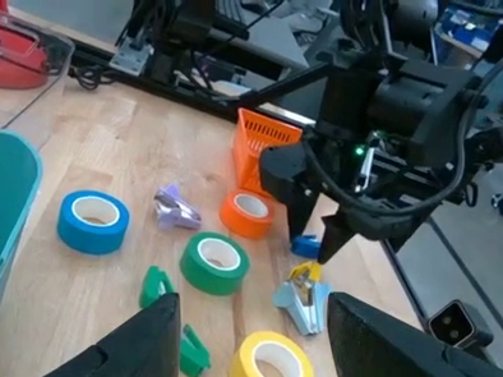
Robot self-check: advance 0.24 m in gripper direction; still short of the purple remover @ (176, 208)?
Yes
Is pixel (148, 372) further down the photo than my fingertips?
Yes
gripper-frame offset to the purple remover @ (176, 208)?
Left by 0.050 m; down by 0.067 m; forward by 0.318 m
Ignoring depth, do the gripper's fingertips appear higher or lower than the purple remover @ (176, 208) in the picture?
Lower
